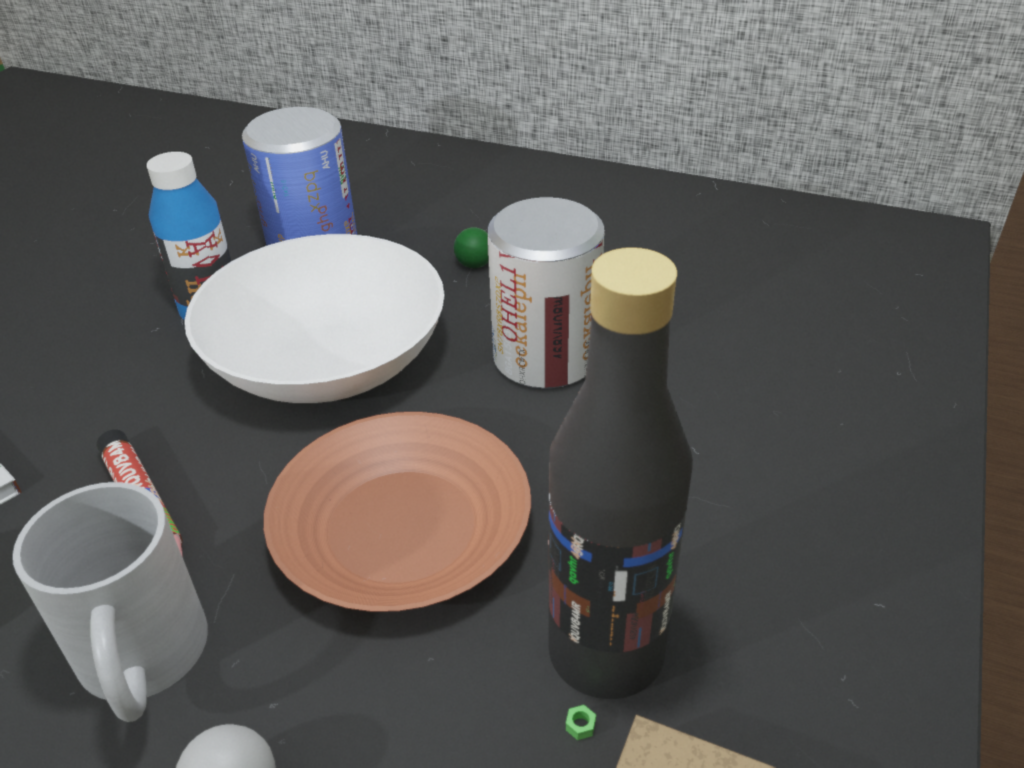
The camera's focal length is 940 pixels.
Input: i need the depth for the bottle seen at column 618, row 488
Output: 14.5 in
Input: Is the ball seen at column 472, row 247 at less than 17 in from the camera?
Output: No
Input: What is the depth value of the plate seen at column 397, row 511?
Output: 21.7 in
Input: Could you check which is nearer to the camera, pixel column 643, row 211 or pixel column 563, row 497?
Output: Pixel column 563, row 497
